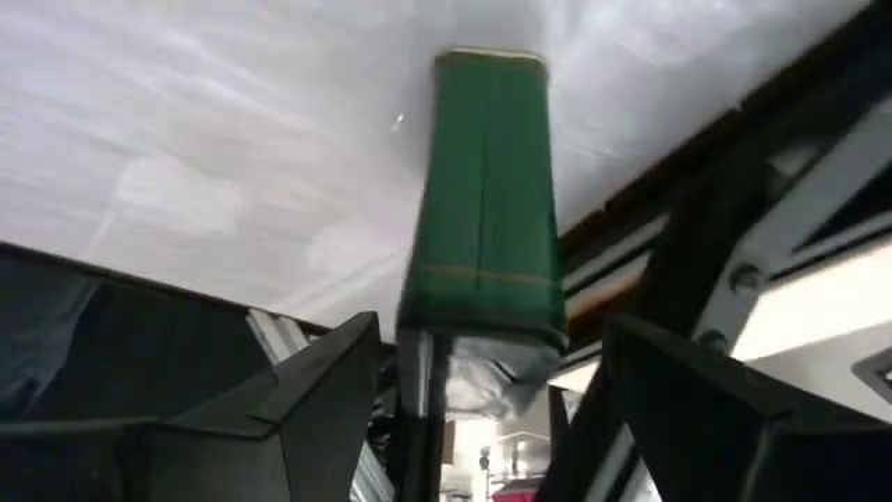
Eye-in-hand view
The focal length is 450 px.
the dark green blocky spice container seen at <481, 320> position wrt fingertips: 1 cm left, 1 cm up, 2 cm back
